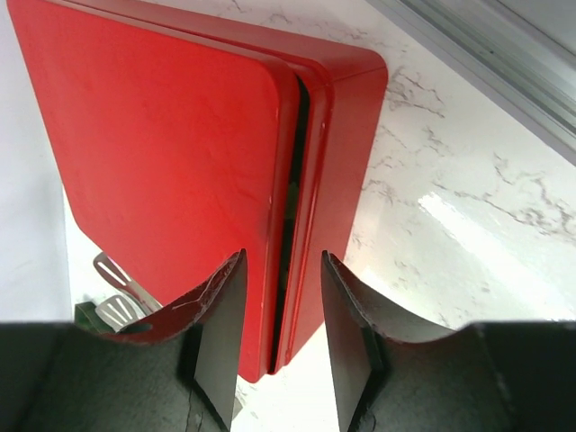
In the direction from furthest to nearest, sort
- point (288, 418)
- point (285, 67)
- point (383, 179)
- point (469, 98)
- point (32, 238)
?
point (32, 238) → point (288, 418) → point (383, 179) → point (469, 98) → point (285, 67)

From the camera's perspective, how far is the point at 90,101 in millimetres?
210

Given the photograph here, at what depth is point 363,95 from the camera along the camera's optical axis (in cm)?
15.3

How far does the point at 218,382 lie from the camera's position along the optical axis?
93mm

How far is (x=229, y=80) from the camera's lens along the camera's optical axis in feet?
0.424

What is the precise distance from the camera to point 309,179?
0.466ft

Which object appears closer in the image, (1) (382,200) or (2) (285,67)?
(2) (285,67)

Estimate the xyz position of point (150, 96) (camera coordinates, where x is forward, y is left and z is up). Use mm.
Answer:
(167, 65, 57)

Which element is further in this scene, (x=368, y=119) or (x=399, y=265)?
(x=399, y=265)

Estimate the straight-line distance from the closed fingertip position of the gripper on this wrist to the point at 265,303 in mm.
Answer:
36

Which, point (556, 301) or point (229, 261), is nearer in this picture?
point (229, 261)

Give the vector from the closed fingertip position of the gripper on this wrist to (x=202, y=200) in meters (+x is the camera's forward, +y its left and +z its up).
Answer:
(0.025, 0.040, 0.029)

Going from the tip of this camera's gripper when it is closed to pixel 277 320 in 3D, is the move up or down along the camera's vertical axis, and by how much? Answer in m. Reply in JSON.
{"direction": "down", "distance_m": 0.035}

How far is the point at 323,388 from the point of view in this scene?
32.0 centimetres

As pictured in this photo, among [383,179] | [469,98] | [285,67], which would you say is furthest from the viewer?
[383,179]

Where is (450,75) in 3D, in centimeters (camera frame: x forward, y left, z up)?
(15.6, -7.3, 6.3)

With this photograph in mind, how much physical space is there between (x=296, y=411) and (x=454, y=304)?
244mm

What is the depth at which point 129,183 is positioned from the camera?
22.1cm

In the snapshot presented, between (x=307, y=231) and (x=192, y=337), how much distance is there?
95 mm

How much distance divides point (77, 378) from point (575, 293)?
20.1 centimetres

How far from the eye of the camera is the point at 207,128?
0.149 metres

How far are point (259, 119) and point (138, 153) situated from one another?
0.336 feet

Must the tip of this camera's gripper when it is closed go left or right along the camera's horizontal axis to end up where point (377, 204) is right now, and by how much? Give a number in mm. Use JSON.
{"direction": "right", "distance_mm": 55}

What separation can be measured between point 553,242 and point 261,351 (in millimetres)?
155

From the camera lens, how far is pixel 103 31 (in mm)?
169

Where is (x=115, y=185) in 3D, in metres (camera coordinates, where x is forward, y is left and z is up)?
(0.236, 0.115, 0.021)

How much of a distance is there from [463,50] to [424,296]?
135mm
